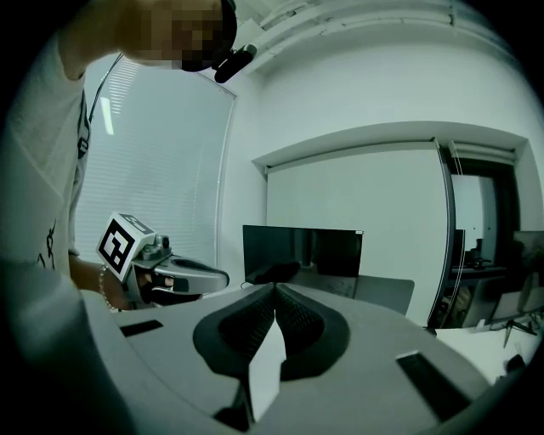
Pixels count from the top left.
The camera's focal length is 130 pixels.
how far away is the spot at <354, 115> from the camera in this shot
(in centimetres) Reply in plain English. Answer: The camera sees the spot at <354, 115> at a depth of 59.1 cm.
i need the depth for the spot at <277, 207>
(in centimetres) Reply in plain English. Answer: The camera is separated from the spot at <277, 207> by 109.8 cm.
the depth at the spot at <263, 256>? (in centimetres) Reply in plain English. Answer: Measured from the camera, the spot at <263, 256> is 69.2 cm away.
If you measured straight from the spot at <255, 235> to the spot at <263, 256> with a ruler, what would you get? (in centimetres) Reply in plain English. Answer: The 3D distance between the spot at <255, 235> and the spot at <263, 256> comes to 12.2 cm.
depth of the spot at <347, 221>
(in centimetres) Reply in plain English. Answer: The spot at <347, 221> is at a depth of 75.1 cm.
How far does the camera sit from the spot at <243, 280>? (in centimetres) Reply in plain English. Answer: The image puts the spot at <243, 280> at a depth of 105.9 cm.
